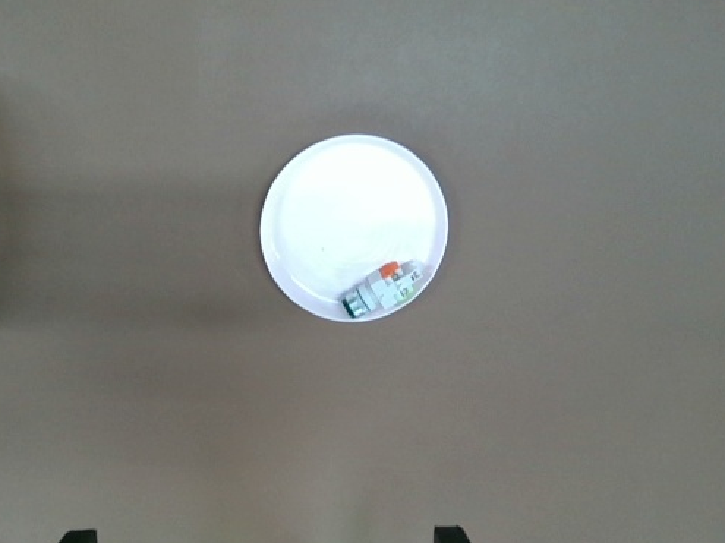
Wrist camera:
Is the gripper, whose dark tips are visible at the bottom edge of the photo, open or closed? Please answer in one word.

Open

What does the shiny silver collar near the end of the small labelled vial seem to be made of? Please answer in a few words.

It appears to be metal.

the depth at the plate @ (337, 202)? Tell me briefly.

It's 56.3 centimetres away.

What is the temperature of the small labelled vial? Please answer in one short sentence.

The temperature of the vial cannot be determined from the photo.

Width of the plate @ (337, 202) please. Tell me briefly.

Roughly 18.5 centimetres.

